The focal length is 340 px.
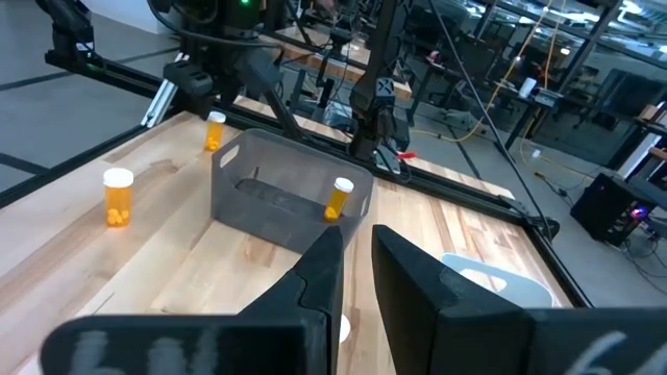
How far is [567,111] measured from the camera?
14.015 feet

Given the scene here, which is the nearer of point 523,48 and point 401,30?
point 401,30

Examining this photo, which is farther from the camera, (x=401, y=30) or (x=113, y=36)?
(x=113, y=36)

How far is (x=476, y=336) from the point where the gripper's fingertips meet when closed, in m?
0.063

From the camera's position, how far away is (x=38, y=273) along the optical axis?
0.293m

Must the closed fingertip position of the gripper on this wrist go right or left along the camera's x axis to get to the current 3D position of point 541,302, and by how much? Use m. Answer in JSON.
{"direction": "right", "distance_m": 0.218}

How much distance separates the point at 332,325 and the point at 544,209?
3.637m

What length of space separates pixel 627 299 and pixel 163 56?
173.04 inches

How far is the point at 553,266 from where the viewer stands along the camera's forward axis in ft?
1.864

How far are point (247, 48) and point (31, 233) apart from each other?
0.316 m

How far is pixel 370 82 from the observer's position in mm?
596

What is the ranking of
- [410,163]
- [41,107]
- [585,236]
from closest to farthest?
1. [410,163]
2. [41,107]
3. [585,236]

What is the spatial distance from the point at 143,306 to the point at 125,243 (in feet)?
0.279

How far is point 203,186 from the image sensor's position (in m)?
0.472

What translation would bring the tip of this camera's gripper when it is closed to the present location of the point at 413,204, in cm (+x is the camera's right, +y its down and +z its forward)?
(13.8, 1.6, 51.1)

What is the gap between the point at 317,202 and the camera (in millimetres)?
526

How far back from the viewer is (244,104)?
0.769 metres

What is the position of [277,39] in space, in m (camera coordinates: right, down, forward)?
(-0.266, -0.723, 1.675)

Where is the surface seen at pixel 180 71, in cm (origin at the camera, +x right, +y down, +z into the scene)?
(-18.9, -14.3, 42.4)

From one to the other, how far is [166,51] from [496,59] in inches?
143.56

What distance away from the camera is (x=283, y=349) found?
0.111 ft

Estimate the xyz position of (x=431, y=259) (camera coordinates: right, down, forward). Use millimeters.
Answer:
(24, 17, 80)

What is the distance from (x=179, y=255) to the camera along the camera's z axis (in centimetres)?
35.7

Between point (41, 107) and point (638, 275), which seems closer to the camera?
point (41, 107)

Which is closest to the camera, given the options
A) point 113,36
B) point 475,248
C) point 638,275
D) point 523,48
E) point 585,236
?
point 475,248

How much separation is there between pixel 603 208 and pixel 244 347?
3743 millimetres

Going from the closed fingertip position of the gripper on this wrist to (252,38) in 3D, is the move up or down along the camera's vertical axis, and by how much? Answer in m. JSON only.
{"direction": "up", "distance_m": 0.218}
